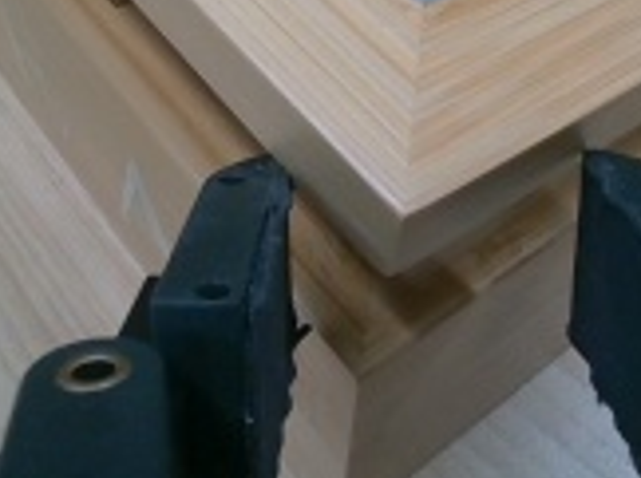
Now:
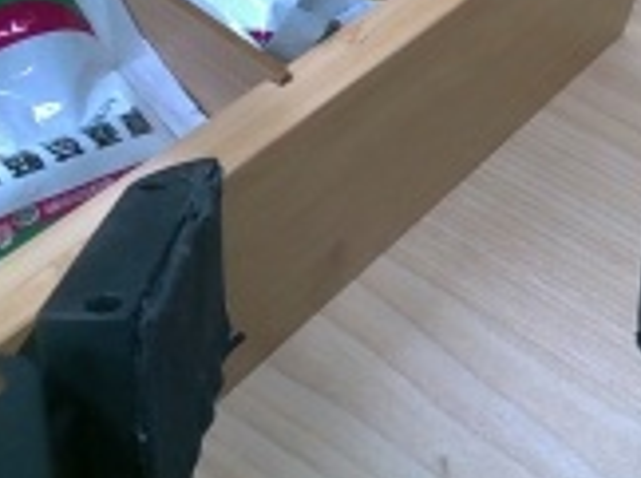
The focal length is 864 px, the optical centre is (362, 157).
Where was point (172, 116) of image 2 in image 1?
hidden
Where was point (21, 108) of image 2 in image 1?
hidden
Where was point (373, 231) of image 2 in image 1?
out of view
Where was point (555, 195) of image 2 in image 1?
out of view
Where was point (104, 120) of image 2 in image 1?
hidden
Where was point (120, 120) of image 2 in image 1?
hidden
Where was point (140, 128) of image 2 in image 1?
hidden
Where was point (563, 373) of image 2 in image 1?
out of view
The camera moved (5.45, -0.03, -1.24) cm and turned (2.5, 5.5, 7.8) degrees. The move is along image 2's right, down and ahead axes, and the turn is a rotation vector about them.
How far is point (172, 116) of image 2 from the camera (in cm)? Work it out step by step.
Match in image 1: hidden, so can't triangulate
Depth by eye ≈ 18.8 cm
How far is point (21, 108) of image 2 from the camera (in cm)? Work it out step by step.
Match in image 1: hidden, so can't triangulate
Depth by eye ≈ 17.2 cm
